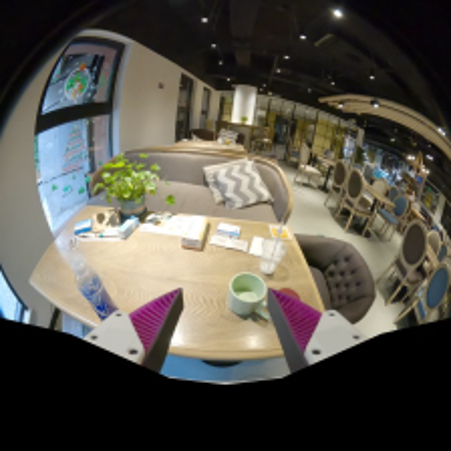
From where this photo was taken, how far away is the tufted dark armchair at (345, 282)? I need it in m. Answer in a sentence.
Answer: In this image, the depth of the tufted dark armchair at (345, 282) is roughly 0.773 metres.
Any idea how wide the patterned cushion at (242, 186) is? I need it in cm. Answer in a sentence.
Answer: The patterned cushion at (242, 186) measures 35.0 centimetres across.
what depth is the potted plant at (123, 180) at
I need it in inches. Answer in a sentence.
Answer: The range from the camera to the potted plant at (123, 180) is 25.3 inches.
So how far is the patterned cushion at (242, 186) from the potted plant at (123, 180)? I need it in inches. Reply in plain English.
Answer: Straight-line distance, the patterned cushion at (242, 186) to the potted plant at (123, 180): 38.3 inches.
